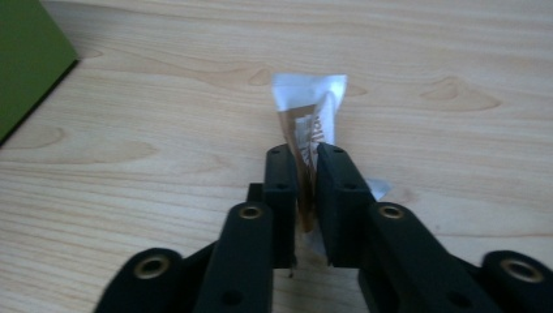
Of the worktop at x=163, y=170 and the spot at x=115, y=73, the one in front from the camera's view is the worktop at x=163, y=170.
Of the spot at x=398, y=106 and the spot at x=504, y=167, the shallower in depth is the spot at x=504, y=167.
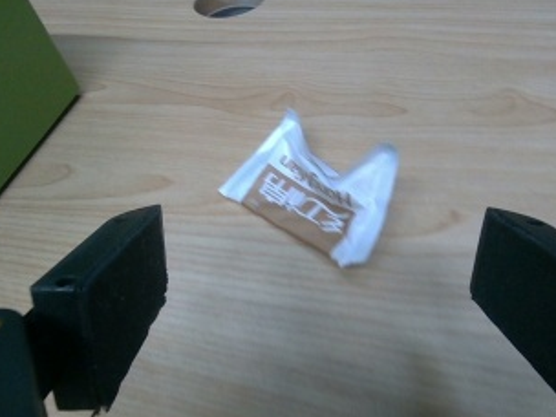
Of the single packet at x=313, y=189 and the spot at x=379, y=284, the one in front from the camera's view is the spot at x=379, y=284.
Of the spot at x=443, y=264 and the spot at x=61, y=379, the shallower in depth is the spot at x=61, y=379.
